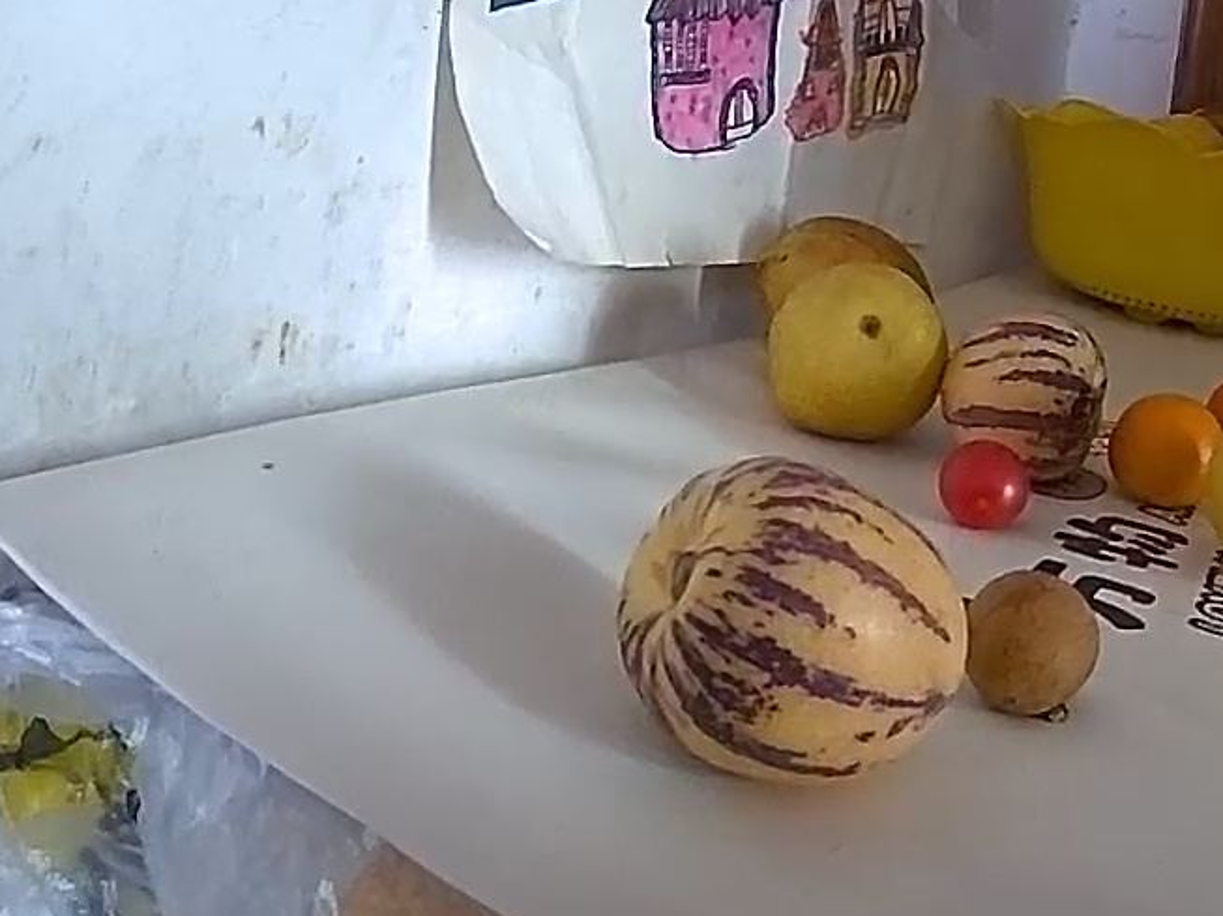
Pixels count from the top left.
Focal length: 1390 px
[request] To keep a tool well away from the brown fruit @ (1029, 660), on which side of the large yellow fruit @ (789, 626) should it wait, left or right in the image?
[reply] Left
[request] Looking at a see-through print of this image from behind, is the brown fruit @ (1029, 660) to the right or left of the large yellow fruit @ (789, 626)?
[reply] Left
